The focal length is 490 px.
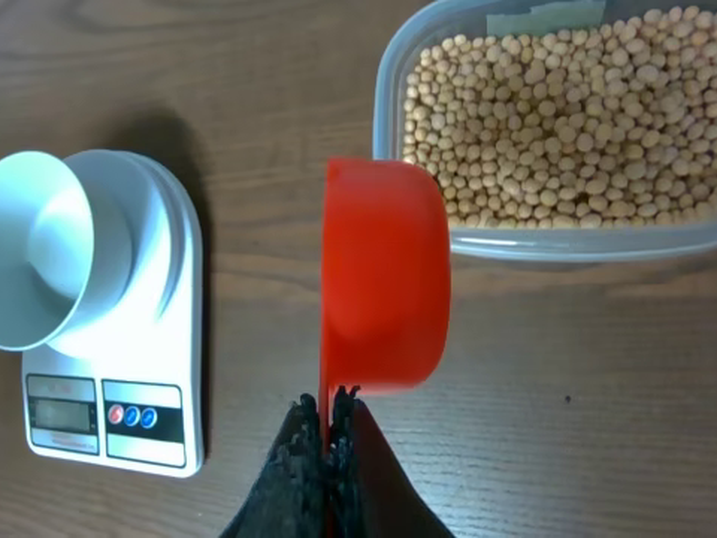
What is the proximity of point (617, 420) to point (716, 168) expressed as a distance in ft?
0.417

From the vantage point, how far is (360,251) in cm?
9.9

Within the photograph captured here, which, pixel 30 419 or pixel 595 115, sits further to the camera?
pixel 30 419

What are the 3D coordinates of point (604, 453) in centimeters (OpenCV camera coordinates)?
(12.3, 9.3, 25.5)

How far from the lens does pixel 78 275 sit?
1.017ft

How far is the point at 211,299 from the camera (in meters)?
0.324

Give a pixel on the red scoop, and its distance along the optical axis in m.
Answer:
(386,277), 0.098 m

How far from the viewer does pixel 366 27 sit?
30.8cm

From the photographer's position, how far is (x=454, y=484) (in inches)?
10.77

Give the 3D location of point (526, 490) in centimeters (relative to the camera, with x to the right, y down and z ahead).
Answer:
(8.8, 11.7, 26.4)

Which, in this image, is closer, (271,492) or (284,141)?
(271,492)

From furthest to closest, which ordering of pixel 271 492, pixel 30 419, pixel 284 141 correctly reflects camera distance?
pixel 30 419
pixel 284 141
pixel 271 492

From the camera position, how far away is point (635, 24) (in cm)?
21.8

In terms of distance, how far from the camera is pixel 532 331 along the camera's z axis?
26.9 cm

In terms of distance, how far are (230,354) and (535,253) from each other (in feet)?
0.666

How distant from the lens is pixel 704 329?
0.249m

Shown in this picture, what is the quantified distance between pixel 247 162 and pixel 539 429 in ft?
0.788

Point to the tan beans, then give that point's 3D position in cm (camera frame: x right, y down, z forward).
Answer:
(572, 111), at (9.3, -6.9, 22.0)

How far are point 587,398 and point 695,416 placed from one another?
46mm
